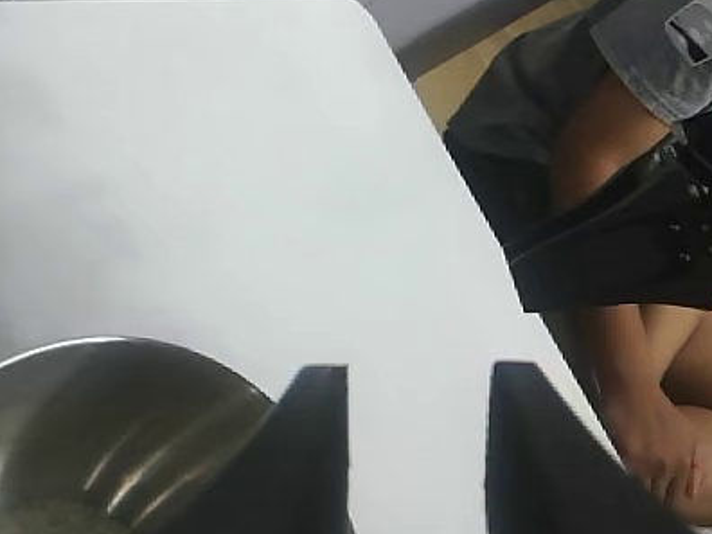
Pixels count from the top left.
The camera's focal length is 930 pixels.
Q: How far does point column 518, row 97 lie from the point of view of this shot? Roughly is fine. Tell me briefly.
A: 121 centimetres.
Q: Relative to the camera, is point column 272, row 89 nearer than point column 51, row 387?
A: No.
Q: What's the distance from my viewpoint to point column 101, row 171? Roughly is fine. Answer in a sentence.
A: It's 55 centimetres away.
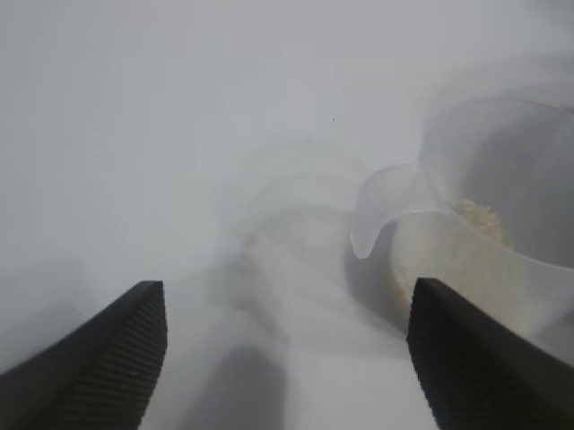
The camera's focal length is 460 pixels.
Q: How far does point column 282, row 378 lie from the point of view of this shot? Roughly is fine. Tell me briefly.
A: 19 centimetres.
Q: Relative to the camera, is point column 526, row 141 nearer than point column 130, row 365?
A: No.
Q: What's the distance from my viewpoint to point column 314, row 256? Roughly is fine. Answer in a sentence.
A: It's 22 centimetres away.
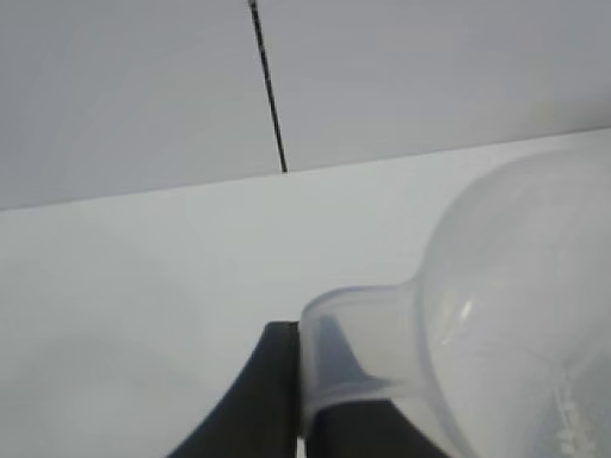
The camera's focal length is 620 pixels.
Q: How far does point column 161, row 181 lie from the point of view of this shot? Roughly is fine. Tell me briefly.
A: 47 centimetres.
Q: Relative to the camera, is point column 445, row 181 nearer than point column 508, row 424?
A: No.
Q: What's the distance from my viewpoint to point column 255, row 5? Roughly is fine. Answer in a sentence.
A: It's 35 centimetres away.
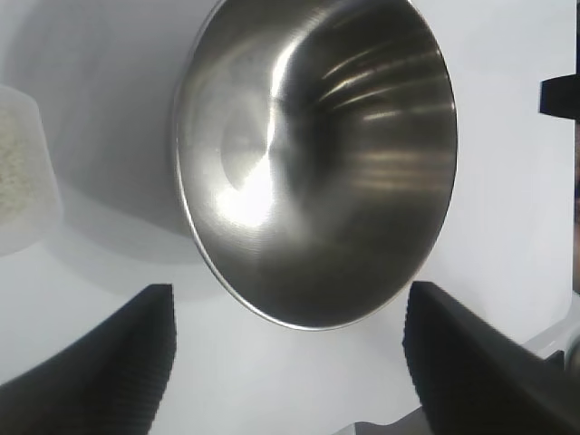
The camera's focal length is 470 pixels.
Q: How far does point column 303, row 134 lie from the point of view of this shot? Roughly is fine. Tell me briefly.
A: 35 centimetres.
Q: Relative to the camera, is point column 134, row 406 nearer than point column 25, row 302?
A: Yes.
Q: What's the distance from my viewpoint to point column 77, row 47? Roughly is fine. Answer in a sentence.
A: It's 28 centimetres away.
